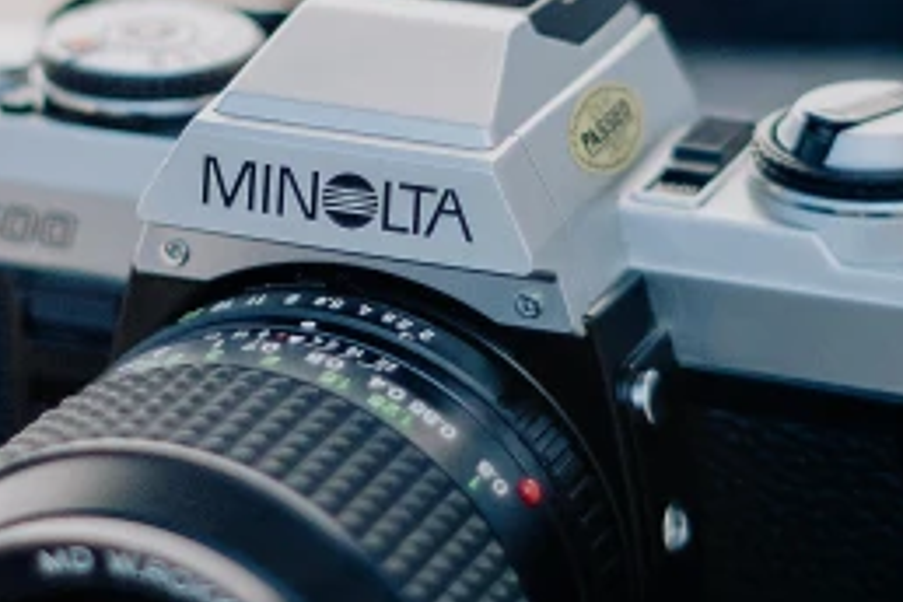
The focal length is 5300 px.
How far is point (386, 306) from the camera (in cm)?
54.3
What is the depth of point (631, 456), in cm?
54.4
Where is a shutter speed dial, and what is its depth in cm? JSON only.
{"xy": [141, 57], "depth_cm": 57.4}
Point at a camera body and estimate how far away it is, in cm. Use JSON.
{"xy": [558, 278], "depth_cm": 53.8}
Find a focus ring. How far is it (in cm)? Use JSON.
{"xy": [383, 530], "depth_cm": 50.8}
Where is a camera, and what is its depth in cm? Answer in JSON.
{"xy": [393, 477], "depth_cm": 51.6}
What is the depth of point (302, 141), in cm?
54.2
